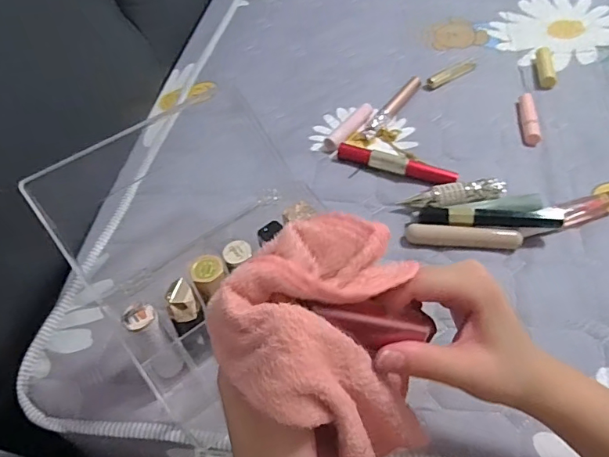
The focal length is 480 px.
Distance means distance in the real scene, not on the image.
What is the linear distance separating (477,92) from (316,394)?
1.713 ft

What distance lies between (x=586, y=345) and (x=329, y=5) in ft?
2.012

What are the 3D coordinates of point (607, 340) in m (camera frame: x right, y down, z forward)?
(0.246, 0.091, 0.390)

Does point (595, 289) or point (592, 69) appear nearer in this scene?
point (595, 289)

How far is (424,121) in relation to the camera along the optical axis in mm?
579

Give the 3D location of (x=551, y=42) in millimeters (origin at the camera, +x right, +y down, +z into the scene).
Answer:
(343, -258, 669)

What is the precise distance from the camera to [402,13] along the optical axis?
2.414ft

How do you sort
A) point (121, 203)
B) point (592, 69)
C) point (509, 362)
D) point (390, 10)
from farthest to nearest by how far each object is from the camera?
1. point (390, 10)
2. point (592, 69)
3. point (121, 203)
4. point (509, 362)

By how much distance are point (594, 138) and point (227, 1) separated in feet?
1.925

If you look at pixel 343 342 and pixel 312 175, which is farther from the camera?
pixel 312 175

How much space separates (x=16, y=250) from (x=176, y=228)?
15.1cm

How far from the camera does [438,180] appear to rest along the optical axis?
1.664 feet

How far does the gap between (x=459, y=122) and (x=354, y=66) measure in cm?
16.7

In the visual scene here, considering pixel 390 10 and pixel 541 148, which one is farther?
pixel 390 10

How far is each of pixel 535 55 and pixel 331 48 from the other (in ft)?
0.898

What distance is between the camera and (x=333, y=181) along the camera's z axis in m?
0.520

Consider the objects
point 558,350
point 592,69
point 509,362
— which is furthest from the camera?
point 592,69

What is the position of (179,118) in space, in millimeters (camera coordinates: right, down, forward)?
(-155, -137, 600)

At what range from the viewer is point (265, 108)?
23.48 inches

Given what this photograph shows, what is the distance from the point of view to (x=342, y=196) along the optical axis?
507mm

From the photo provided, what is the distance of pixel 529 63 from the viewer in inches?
25.17

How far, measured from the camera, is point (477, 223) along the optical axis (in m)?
0.451

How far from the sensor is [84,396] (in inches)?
15.62
